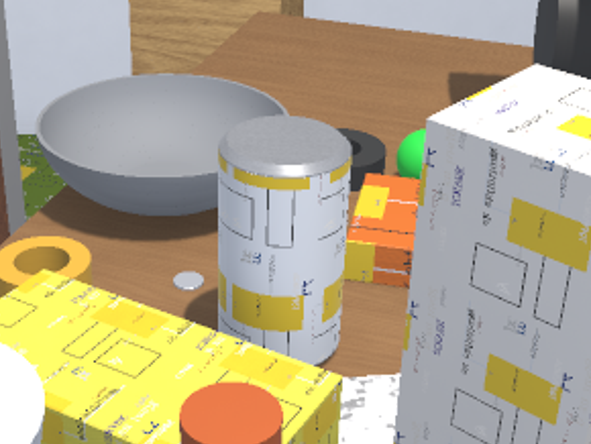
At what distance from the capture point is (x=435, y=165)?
33.9cm

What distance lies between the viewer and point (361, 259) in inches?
24.59

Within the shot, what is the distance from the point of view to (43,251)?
62.0 centimetres

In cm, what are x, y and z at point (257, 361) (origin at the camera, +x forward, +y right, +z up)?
(49.0, -1.8, -6.5)

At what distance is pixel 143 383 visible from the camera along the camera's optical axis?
18.59 inches

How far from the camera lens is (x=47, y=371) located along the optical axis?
0.48 metres

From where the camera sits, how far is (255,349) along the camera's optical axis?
1.634ft

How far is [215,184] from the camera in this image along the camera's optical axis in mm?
644

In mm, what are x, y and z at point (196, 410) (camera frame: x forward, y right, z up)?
(305, -29, -55)

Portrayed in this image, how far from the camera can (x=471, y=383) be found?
362 millimetres
